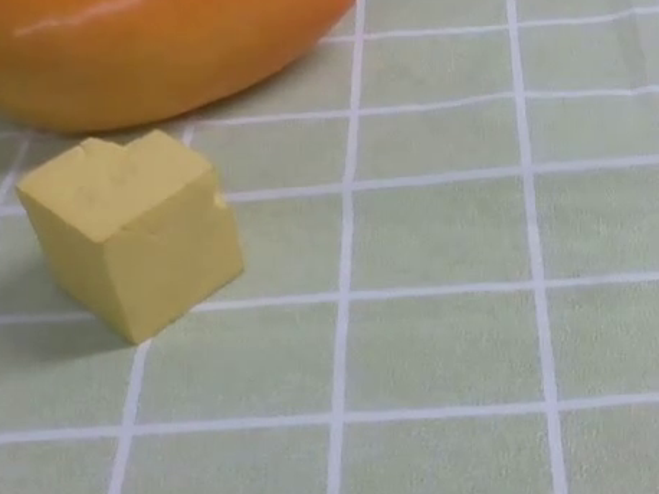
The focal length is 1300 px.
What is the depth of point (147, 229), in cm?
30.9
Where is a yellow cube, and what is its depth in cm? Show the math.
Location: (134, 226)
Edges: (86, 139), (185, 313)
Span in pixels = √((185 - 86)² + (313 - 139)²) = 200 px
Actual span ≈ 5.0 cm
Distance = focal length · actual span / span in pixels = 1300 · 5.0 / 200 = 32.5 cm
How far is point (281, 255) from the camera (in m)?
0.340
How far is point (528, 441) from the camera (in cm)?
28.8
